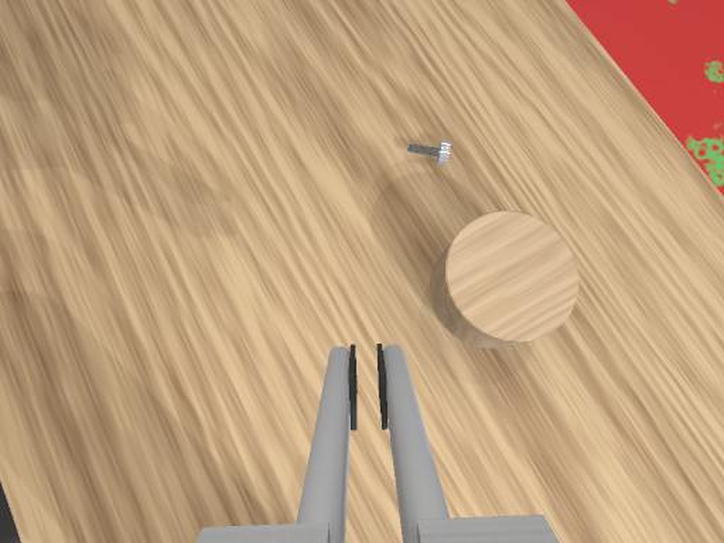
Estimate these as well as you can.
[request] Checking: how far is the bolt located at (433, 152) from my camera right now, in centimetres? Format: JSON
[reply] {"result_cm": 23.3}
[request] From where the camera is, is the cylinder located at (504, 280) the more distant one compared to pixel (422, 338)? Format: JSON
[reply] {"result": false}
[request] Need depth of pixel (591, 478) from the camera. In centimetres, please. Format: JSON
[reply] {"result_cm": 20.1}
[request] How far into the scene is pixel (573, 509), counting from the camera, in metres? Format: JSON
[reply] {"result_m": 0.198}
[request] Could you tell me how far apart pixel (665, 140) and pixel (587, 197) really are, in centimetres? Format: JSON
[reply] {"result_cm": 6.2}
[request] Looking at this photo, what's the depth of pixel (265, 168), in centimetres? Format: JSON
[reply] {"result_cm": 23.5}
